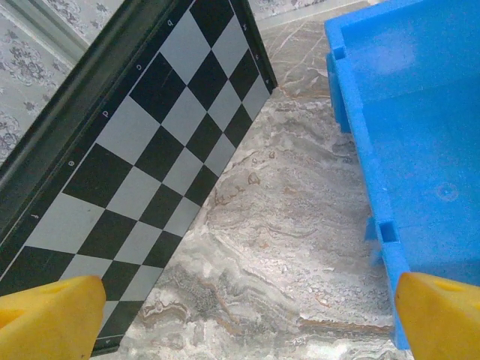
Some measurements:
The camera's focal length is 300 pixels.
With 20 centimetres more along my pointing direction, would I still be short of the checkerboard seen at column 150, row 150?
No.

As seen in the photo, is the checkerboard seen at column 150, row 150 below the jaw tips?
No.

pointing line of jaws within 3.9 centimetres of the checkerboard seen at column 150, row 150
No.

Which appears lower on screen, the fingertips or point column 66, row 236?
The fingertips.

